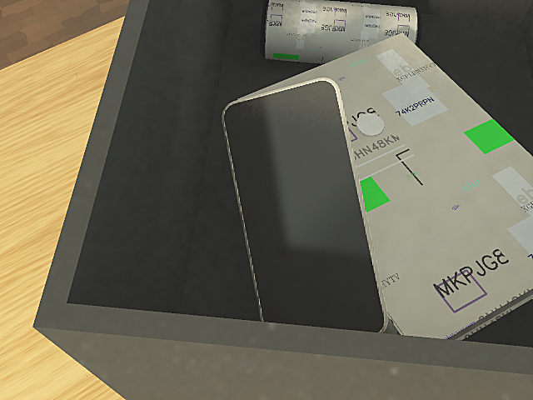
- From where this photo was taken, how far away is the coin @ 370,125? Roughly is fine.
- 374 mm
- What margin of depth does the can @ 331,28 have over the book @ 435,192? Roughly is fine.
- 110 mm
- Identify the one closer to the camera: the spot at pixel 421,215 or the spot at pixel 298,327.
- the spot at pixel 298,327
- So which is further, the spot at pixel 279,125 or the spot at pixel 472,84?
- the spot at pixel 472,84
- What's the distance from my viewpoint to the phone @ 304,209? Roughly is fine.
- 307 mm
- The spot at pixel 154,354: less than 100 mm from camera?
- nope
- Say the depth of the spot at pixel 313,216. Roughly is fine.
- 306 mm
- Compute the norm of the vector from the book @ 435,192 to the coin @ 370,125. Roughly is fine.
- 66 mm
